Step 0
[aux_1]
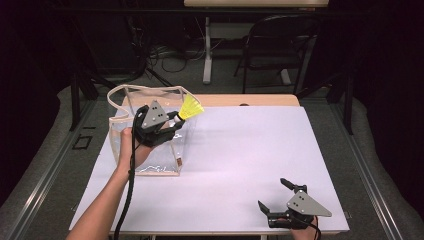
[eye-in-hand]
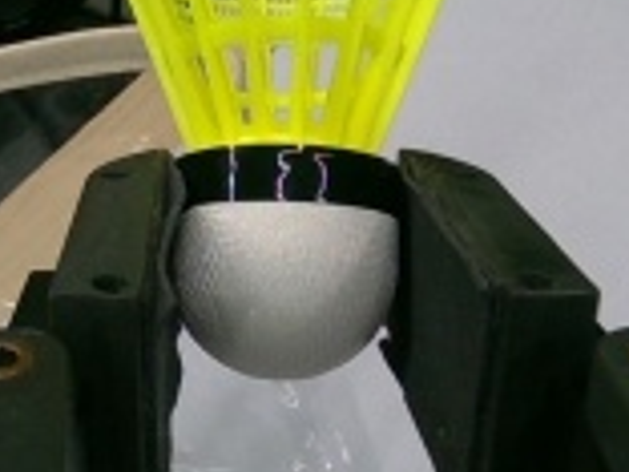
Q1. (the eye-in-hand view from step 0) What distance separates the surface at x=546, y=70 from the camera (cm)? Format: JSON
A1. {"estimate_cm": 44.5}

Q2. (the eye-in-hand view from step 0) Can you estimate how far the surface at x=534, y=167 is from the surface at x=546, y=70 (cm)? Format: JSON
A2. {"estimate_cm": 6.6}

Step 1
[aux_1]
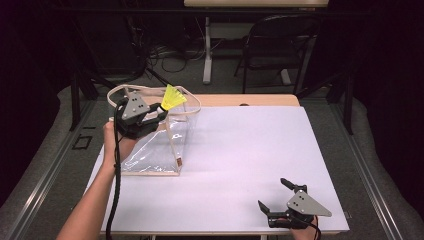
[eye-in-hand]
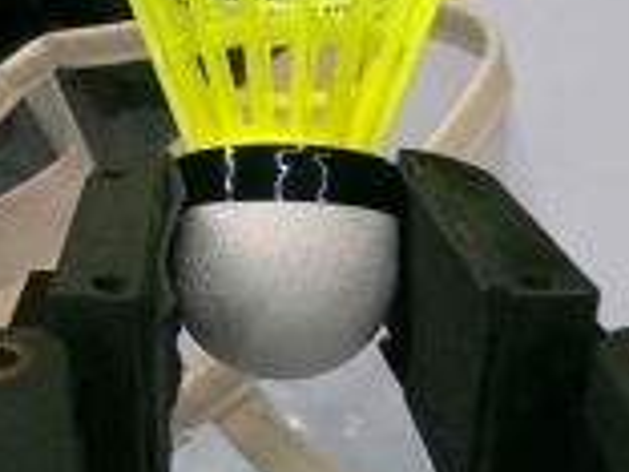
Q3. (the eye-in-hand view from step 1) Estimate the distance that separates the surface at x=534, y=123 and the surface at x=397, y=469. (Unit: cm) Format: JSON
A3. {"estimate_cm": 20.2}

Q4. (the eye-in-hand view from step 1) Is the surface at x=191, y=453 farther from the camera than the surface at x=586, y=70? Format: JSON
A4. {"estimate": false}

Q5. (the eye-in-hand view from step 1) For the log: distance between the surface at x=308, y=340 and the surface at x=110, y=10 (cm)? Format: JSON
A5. {"estimate_cm": 117.6}

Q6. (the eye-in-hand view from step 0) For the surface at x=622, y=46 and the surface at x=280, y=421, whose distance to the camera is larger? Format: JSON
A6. {"estimate": "surface at x=622, y=46"}

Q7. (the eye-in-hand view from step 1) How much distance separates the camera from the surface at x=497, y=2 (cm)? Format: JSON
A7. {"estimate_cm": 53.1}

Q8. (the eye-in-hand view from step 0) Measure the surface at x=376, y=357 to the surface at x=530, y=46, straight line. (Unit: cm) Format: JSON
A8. {"estimate_cm": 19.6}

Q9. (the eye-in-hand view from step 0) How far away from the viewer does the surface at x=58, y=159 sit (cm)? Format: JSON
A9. {"estimate_cm": 50.2}

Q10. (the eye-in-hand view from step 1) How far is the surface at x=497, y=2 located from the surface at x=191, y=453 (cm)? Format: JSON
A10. {"estimate_cm": 32.5}

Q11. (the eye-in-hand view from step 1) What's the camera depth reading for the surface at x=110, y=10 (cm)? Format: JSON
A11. {"estimate_cm": 118.9}

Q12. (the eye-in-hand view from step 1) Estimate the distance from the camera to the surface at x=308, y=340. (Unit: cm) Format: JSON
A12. {"estimate_cm": 9.4}

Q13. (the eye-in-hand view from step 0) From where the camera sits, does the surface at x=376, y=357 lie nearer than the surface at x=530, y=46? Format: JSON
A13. {"estimate": true}

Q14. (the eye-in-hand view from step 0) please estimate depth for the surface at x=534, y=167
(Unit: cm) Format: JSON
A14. {"estimate_cm": 40.6}

